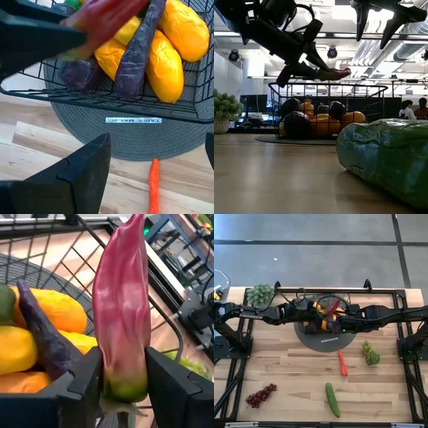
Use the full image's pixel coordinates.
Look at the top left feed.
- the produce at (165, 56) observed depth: 25.6 centimeters
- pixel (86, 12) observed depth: 16.8 centimeters
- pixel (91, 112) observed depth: 36.0 centimeters
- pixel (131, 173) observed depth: 32.5 centimeters
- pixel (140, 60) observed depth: 24.7 centimeters
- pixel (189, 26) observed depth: 25.7 centimeters
